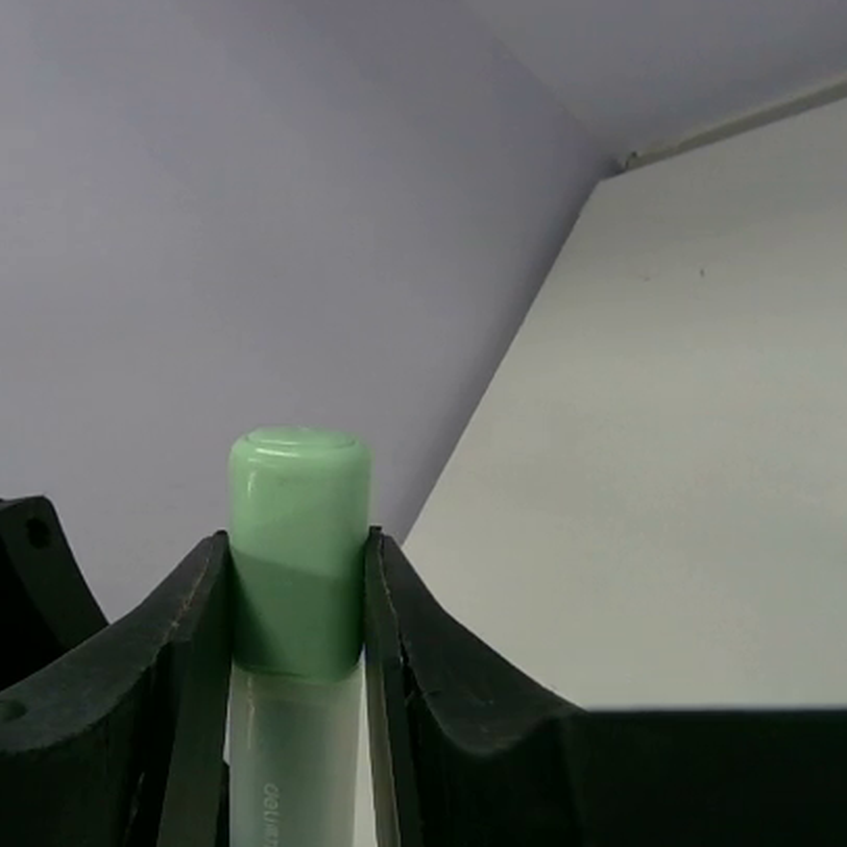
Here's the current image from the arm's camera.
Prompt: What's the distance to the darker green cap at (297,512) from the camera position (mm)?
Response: approx. 132 mm

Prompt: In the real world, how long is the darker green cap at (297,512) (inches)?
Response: approx. 1.6 in

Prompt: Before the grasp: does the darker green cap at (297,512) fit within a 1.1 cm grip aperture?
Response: no

